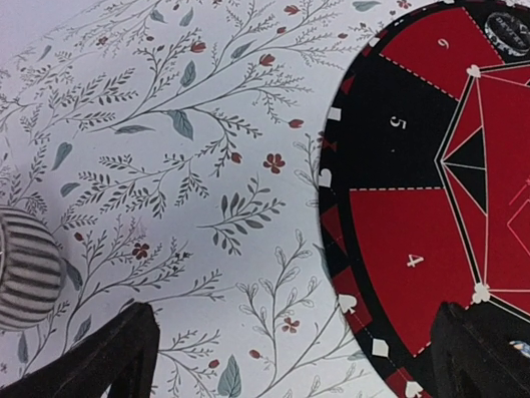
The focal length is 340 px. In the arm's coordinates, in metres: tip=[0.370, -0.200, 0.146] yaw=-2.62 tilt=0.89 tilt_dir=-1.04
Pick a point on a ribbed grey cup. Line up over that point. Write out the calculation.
Ribbed grey cup: at (19, 263)
Spot straight below the gripper: (298, 313)
Error right in the image ≈ -0.188 m
Error up in the image ≈ 0.014 m
Image right, in the arm's axes = (cos(yaw), sin(yaw)) = (cos(-2.62), sin(-2.62)) = (-0.867, -0.498)
Image up, in the arm's axes = (-sin(yaw), cos(yaw)) = (0.498, -0.867)
Move = error right · image right + error up · image up = -0.188 · (-0.867, -0.498) + 0.014 · (0.498, -0.867) = (0.170, 0.081) m
Target = tip + move = (0.370, -0.200) + (0.170, 0.081) = (0.540, -0.119) m
Distance to move = √(0.170² + 0.081²) = 0.188 m
Already lined up (within 0.02 m)? 0.188 ≥ 0.02, so no
